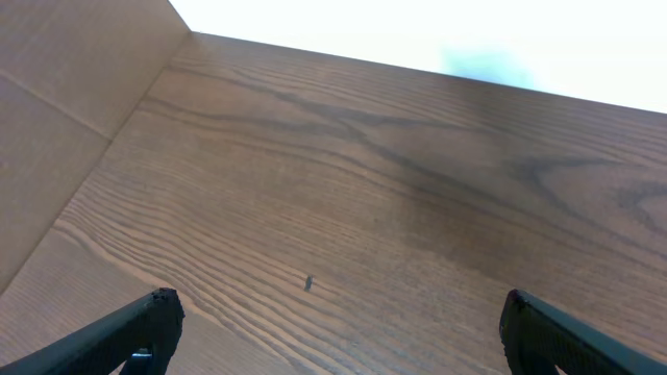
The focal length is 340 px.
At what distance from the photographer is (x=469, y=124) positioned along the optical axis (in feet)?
1.204

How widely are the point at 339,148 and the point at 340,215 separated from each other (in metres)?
0.081

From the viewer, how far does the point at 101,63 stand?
17.17 inches

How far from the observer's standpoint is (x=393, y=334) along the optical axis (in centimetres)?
29.9

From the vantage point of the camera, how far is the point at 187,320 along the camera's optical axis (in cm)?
34.7

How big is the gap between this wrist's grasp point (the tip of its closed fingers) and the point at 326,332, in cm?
23.9

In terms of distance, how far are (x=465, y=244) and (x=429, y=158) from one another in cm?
9.7

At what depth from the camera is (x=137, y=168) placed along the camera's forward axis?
44.9cm

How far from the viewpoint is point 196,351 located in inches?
13.06

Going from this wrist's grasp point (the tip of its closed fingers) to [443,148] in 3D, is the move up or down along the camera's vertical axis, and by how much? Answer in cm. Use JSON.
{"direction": "up", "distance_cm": 7.6}

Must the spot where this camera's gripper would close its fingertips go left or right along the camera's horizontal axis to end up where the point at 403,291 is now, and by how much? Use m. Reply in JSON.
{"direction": "right", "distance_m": 0.063}

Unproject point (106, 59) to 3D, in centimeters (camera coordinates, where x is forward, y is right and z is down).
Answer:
(44.0, -30.2, -16.9)

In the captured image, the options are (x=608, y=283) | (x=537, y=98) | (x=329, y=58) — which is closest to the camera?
(x=608, y=283)

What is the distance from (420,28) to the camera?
14.08 inches

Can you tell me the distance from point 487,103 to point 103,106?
49.0cm

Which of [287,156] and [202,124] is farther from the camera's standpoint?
[202,124]

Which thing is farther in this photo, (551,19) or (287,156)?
(287,156)

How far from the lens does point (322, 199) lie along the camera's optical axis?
36.9cm

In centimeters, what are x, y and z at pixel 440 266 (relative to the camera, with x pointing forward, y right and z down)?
(31.4, 9.7, 7.2)

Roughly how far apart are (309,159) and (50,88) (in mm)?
317

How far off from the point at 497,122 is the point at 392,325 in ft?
0.774

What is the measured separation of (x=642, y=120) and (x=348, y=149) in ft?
0.959

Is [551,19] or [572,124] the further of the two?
[572,124]

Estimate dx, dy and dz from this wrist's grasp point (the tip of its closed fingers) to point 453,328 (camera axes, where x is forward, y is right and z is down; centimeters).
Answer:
(19.6, 10.3, 8.8)

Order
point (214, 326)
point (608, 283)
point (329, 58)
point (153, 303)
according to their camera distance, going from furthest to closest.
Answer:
point (329, 58)
point (214, 326)
point (608, 283)
point (153, 303)

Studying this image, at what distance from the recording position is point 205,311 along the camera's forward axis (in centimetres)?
34.6

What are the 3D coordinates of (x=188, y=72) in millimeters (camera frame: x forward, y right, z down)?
(504, -222, -174)
